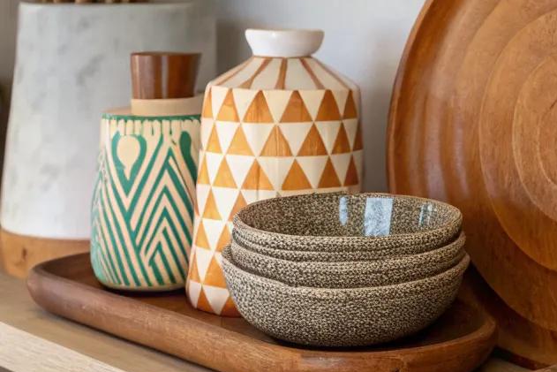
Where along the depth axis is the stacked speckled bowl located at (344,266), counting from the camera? 111.4 cm.
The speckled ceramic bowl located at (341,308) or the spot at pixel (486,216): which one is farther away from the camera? The spot at pixel (486,216).
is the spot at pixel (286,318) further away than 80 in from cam No.
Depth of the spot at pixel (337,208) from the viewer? 122.7 cm.
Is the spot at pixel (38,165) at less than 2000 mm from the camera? Yes.
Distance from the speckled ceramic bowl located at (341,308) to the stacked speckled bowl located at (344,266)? 2.5 cm.
